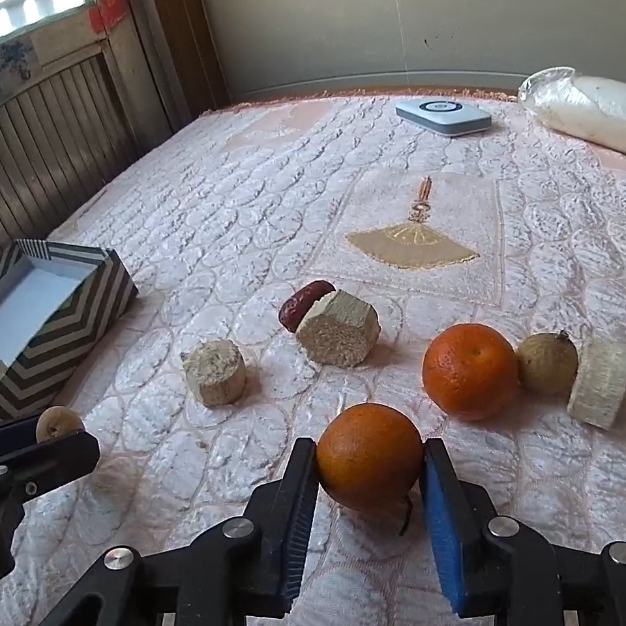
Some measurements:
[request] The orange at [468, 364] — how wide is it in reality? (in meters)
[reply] About 0.034 m
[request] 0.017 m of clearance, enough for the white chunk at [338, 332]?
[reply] Nope
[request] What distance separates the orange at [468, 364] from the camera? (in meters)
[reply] About 0.129 m
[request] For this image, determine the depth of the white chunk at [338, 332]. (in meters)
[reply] About 0.156 m
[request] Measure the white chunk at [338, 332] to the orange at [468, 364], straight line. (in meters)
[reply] About 0.053 m
